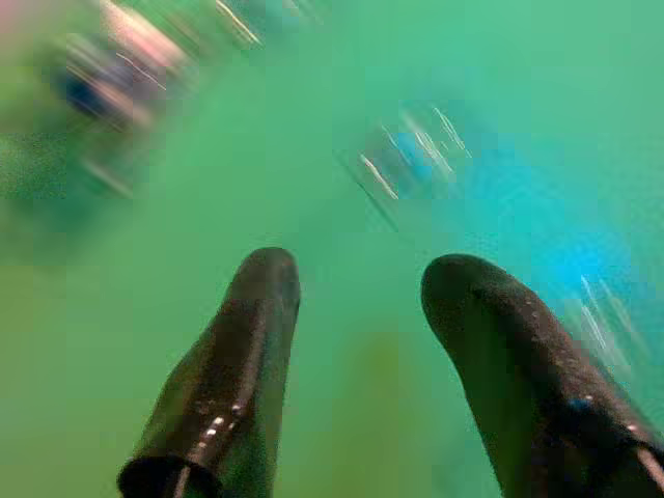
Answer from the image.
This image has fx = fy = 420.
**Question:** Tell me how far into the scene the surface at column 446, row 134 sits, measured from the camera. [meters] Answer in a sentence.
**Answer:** The camera is separated from the surface at column 446, row 134 by 0.164 meters.

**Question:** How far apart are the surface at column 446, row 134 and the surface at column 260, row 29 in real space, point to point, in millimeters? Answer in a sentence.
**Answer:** From the surface at column 446, row 134 to the surface at column 260, row 29 it is 101 millimeters.

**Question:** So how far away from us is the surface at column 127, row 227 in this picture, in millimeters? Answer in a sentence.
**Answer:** The surface at column 127, row 227 has a depth from the camera of 183 millimeters.

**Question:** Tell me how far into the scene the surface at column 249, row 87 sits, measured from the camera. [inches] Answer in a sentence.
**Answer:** In this image, the depth of the surface at column 249, row 87 is roughly 7.4 inches.

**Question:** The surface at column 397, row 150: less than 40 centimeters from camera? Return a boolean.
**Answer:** true

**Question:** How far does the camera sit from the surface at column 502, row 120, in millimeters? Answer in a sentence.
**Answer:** The surface at column 502, row 120 appears at a camera distance of 161 millimeters.

